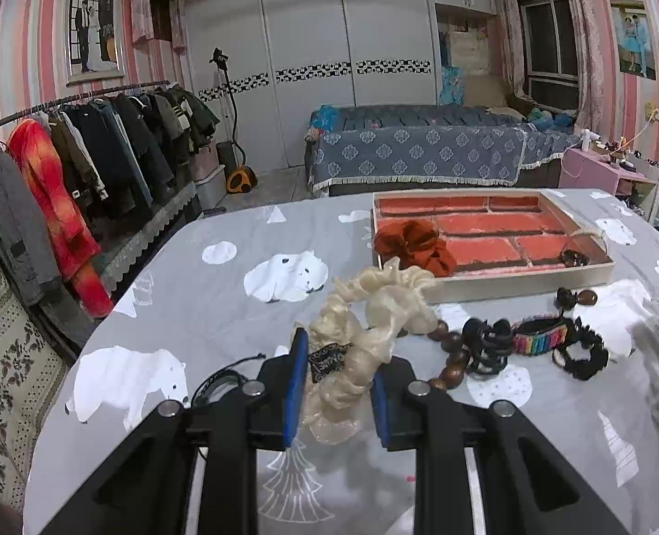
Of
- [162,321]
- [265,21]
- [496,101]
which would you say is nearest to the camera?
[162,321]

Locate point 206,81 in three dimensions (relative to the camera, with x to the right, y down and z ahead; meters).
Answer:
(-1.497, -2.230, 2.658)

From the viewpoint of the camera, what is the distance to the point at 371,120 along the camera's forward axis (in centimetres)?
255.2

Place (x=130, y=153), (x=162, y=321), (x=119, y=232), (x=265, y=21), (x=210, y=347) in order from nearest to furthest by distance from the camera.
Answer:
(x=210, y=347), (x=162, y=321), (x=130, y=153), (x=119, y=232), (x=265, y=21)

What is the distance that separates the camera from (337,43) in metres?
2.488

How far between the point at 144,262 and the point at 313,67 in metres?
2.708

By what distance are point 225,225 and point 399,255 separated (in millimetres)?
339

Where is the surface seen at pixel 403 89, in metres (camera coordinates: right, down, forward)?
(0.870, -2.100, 2.812)

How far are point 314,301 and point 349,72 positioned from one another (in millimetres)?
3307

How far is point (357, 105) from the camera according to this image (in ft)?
9.658

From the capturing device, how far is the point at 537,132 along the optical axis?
1304 mm

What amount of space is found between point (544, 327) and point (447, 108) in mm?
3336

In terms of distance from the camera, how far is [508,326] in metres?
0.194

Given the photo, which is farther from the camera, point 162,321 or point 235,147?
point 235,147

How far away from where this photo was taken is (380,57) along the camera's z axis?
258.4cm

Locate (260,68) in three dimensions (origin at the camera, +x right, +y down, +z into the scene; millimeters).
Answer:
(-810, -2298, 2640)

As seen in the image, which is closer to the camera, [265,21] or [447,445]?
[447,445]

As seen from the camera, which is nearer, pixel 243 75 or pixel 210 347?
pixel 210 347

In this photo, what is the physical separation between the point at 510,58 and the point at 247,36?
3073 mm

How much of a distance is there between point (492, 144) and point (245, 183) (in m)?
2.427

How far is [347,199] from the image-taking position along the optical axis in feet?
1.750

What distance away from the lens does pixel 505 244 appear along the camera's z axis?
0.352m

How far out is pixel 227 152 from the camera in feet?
9.327
